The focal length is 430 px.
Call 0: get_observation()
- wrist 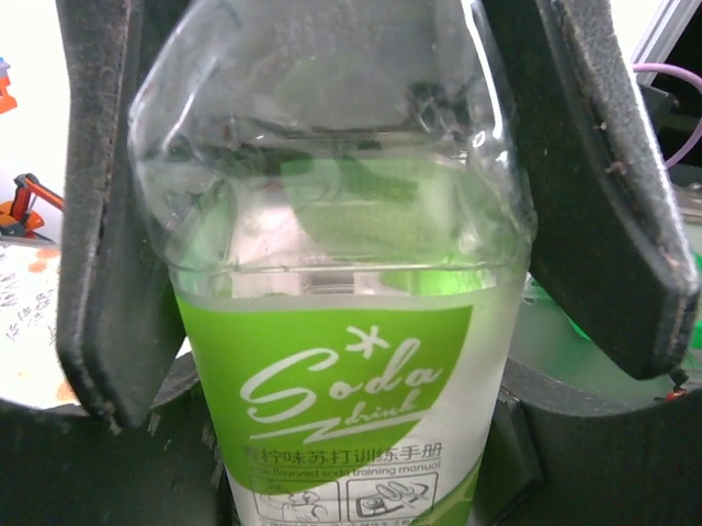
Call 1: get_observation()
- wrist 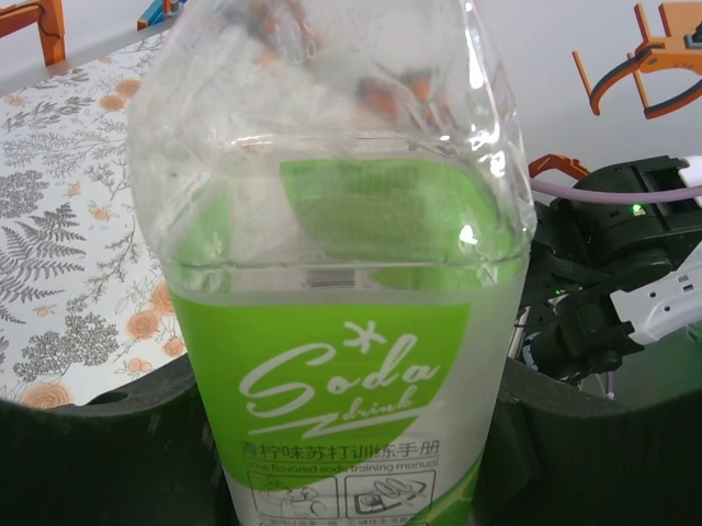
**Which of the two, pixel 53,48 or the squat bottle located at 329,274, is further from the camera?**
pixel 53,48

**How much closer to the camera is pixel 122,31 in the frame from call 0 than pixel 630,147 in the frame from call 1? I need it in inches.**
23.1

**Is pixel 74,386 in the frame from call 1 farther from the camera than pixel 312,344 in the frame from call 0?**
Yes.

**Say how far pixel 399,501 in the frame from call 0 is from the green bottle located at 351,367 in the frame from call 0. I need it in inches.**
1.2

